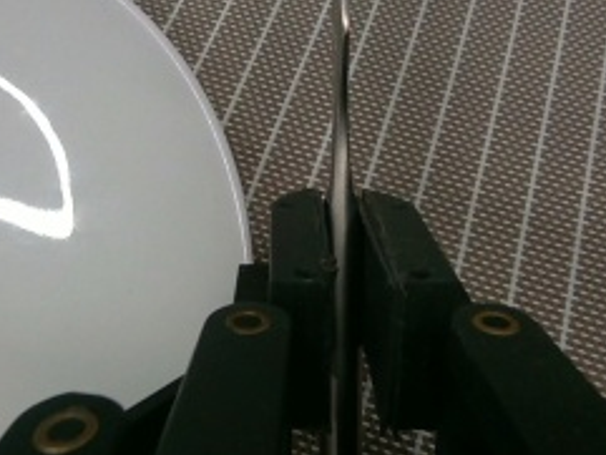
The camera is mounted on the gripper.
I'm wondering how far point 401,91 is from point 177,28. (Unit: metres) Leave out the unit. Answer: 0.061
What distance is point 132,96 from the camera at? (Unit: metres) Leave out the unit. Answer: 0.120
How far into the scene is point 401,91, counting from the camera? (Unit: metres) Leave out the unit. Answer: 0.139
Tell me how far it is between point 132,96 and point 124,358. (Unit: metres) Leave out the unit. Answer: 0.056
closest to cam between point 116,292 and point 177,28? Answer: point 116,292
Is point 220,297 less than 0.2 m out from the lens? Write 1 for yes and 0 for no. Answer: 1
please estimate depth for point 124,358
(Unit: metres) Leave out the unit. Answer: 0.109
